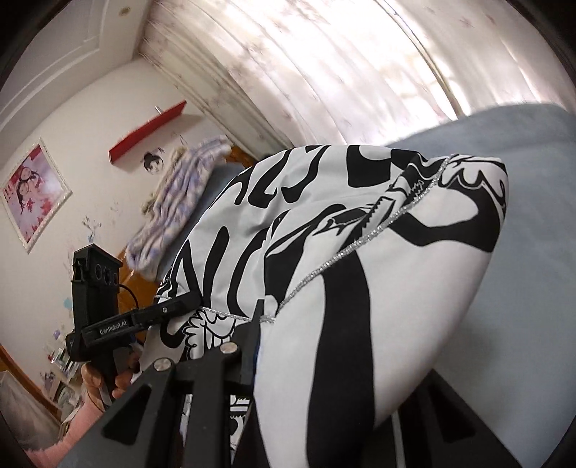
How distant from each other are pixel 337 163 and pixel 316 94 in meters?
1.126

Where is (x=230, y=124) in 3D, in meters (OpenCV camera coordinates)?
(-0.442, -0.915, 1.420)

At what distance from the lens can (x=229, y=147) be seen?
851mm

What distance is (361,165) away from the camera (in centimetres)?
16.5

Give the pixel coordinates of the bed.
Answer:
(512,287)

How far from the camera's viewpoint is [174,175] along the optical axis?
0.810 meters

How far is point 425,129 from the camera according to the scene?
84.4cm

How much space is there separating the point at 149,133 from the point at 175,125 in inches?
8.73

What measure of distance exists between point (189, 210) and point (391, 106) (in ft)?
3.459

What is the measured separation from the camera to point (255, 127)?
1.362 meters

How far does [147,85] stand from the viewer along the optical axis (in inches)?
46.81

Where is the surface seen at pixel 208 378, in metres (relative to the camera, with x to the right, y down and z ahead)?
(-0.028, 0.045, 0.063)

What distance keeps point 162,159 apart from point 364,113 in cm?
137.3

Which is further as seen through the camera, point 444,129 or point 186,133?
point 186,133

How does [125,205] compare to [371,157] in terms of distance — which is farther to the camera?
[125,205]

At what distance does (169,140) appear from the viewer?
4.458ft

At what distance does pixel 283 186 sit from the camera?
19.5 cm

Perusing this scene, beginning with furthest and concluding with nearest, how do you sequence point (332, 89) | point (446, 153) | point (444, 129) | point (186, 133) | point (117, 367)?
point (186, 133), point (332, 89), point (444, 129), point (446, 153), point (117, 367)
